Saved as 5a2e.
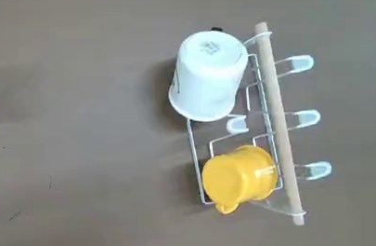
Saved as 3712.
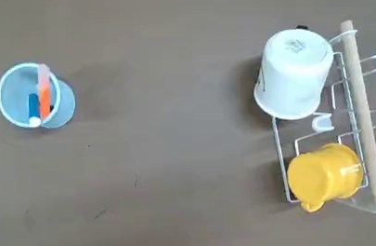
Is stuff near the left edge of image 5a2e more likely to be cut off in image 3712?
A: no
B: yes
A
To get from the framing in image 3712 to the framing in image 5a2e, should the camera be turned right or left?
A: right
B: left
A
